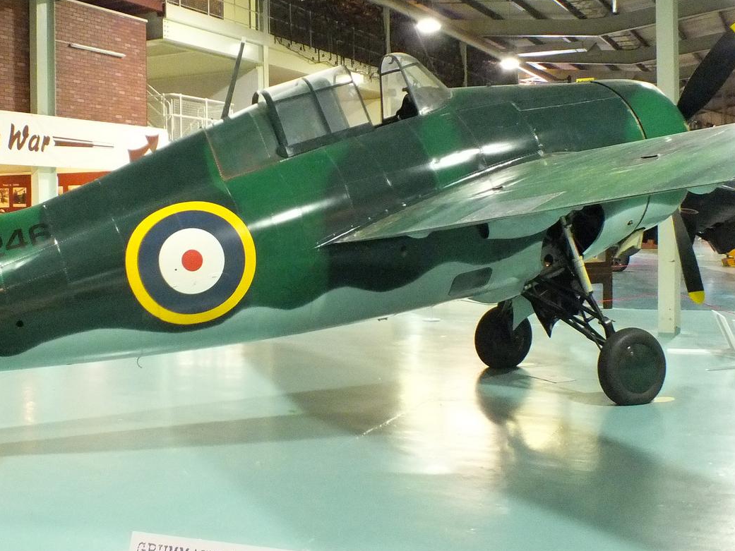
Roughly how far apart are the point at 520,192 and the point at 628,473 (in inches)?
66.5

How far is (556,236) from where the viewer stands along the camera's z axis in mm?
5713

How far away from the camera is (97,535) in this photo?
3442 millimetres

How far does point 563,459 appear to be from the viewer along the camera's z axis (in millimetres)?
4697

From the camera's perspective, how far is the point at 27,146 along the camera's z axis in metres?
11.8

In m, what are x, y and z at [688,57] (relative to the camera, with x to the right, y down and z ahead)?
(12.49, -8.65, 31.26)

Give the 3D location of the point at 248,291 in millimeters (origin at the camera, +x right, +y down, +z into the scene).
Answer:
(-725, 92, 4591)

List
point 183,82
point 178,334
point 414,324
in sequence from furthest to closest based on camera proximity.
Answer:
point 183,82 → point 414,324 → point 178,334

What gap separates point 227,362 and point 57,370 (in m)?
1.69

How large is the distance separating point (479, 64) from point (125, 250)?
25706 millimetres

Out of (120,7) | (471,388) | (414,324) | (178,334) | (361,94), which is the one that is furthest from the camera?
(120,7)

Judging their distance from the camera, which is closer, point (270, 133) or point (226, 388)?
point (270, 133)

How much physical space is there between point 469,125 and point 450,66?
72.5ft

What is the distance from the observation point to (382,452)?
188 inches

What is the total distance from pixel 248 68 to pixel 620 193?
52.2 feet

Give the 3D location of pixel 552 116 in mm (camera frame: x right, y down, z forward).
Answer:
(1384, -1222, 5942)

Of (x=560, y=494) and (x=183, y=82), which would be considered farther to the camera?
(x=183, y=82)

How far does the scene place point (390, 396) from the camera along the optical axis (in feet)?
20.4

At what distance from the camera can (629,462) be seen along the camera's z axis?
4.69 meters

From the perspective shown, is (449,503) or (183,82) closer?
(449,503)

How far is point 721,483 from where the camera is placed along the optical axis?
4375 mm

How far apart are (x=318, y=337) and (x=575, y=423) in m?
4.26

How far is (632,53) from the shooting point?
26.2 meters
